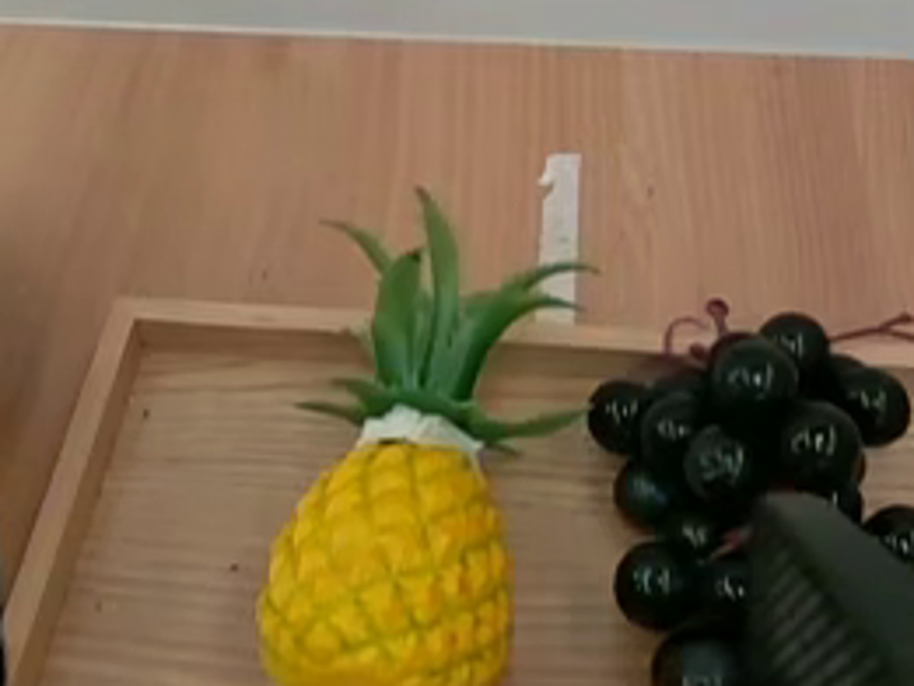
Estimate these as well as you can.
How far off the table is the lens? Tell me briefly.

It's 34.1 cm up.

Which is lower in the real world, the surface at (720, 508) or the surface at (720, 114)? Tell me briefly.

It's the surface at (720, 114).

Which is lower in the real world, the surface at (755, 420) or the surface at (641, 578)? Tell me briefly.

It's the surface at (641, 578).

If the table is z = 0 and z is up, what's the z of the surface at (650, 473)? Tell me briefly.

It's 2.9 cm up.

